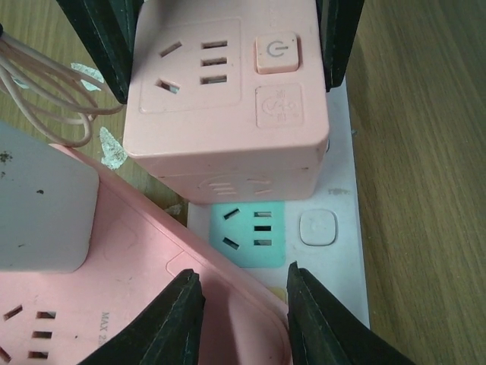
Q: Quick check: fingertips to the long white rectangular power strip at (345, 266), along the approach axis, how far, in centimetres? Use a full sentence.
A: The remaining forward travel before the fingers are even with the long white rectangular power strip at (345, 266) is 2.3cm.
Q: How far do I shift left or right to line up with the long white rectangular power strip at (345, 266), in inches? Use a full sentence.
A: The lateral move that lines the hand up with the long white rectangular power strip at (345, 266) is 1.6in to the right.
